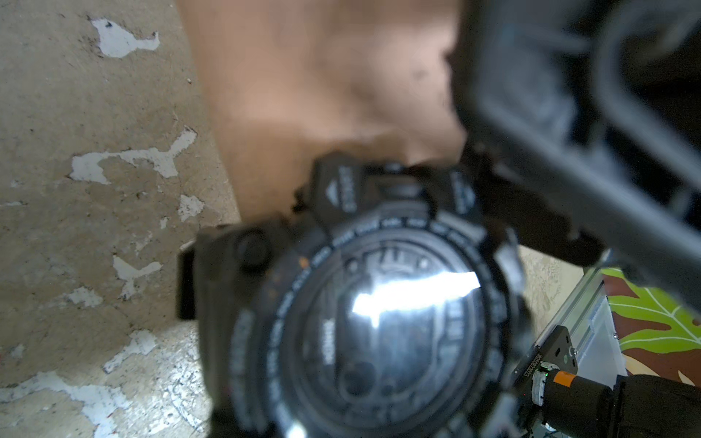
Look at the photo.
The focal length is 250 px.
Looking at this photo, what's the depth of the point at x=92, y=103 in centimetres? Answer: 13.6
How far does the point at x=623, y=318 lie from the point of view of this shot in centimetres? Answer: 47.1
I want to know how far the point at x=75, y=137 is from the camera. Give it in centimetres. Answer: 13.1
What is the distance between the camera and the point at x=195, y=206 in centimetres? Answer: 15.5
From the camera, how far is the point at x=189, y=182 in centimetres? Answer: 15.5
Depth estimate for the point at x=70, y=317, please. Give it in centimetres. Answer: 12.4
